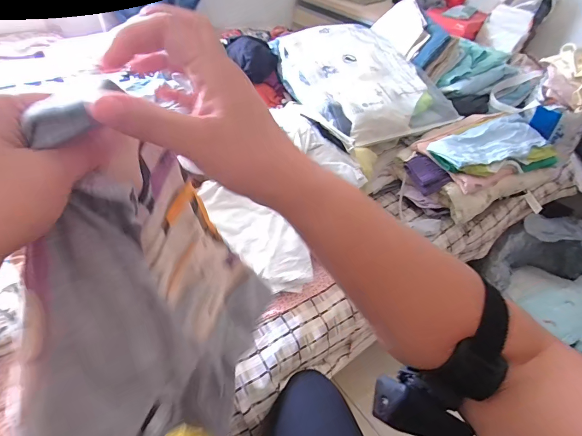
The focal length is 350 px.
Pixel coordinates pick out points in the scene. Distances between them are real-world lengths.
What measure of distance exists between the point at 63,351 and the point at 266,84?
3.576ft

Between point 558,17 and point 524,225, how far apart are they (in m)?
1.015

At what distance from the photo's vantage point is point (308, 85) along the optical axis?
1.041 metres

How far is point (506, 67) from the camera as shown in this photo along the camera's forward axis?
42.15 inches

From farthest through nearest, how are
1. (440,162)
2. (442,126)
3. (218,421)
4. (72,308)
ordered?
(442,126) > (440,162) > (218,421) > (72,308)

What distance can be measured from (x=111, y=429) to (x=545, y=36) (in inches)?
82.85

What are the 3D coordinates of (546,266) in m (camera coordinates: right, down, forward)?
(0.982, 0.188, 1.338)

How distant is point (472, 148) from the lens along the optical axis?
90.7 centimetres

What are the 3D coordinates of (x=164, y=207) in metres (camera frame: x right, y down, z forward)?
(-0.097, -0.008, 0.267)

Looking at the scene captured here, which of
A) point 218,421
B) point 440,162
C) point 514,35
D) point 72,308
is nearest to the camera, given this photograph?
point 72,308

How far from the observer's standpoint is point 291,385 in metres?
0.638

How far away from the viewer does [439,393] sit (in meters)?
0.241

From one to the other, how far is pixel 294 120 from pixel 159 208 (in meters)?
0.649

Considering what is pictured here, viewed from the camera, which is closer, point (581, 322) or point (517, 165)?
point (517, 165)

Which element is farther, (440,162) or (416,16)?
(416,16)

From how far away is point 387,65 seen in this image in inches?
41.77

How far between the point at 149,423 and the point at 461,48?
47.45 inches

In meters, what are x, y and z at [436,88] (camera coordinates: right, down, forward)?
(0.431, -0.382, 1.032)

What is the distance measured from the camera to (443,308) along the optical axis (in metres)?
0.213

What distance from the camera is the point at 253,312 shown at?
0.463 metres

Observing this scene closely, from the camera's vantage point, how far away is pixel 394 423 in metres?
0.236

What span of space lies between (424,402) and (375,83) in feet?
3.020

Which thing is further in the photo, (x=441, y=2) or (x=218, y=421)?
(x=441, y=2)
